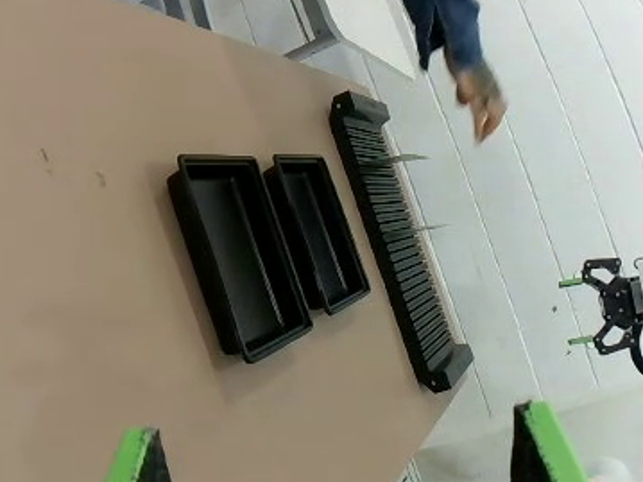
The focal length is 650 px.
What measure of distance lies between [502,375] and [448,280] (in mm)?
375

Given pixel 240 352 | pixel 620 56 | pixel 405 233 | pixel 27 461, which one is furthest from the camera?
pixel 620 56

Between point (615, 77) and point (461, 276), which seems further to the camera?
point (461, 276)

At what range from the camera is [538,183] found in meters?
2.022

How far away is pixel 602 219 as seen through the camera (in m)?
1.933

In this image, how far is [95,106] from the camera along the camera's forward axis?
510 mm

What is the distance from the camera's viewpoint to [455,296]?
7.094 ft

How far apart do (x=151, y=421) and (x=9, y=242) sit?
0.164 metres

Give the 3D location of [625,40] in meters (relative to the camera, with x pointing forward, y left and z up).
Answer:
(1.875, -0.984, 0.653)

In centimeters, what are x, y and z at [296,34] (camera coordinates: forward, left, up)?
(238.8, 10.1, 78.5)

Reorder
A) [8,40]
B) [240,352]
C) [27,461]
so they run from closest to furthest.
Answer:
[27,461] → [8,40] → [240,352]

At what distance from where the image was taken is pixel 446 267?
2.167 meters

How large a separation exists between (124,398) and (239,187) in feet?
0.944

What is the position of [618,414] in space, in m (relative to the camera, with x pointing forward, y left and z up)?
(1.926, -0.971, -0.578)

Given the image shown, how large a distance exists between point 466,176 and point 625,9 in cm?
78.5

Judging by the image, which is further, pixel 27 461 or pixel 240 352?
pixel 240 352

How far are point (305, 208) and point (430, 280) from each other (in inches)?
15.48

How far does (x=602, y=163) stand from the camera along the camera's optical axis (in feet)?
6.318

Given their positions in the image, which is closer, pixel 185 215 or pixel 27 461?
pixel 27 461

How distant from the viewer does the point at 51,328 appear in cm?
40.1

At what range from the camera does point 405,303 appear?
954 millimetres

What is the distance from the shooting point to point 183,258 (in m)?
0.554

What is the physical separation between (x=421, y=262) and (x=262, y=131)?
0.428m
